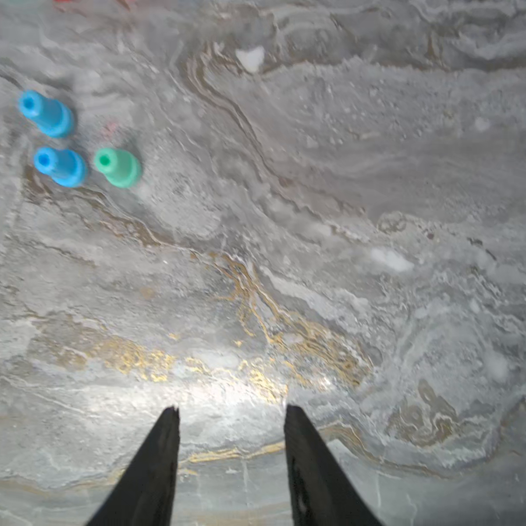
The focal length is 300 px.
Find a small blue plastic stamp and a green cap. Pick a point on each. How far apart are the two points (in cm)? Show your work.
Small blue plastic stamp: at (50, 114), depth ~ 20.9 cm
Green cap: at (117, 163), depth ~ 20.1 cm
Difference in the image plane ~ 6.1 cm
Depth difference = 20.9 - 20.1 = 0.8 cm
Distance = sqrt(difference in the image plane**2 + depth difference**2) = sqrt(6.1**2 + 0.8**2) = 6.2 cm
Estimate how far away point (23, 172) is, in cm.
23.9
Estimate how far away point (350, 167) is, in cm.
22.6
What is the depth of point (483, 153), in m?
0.221
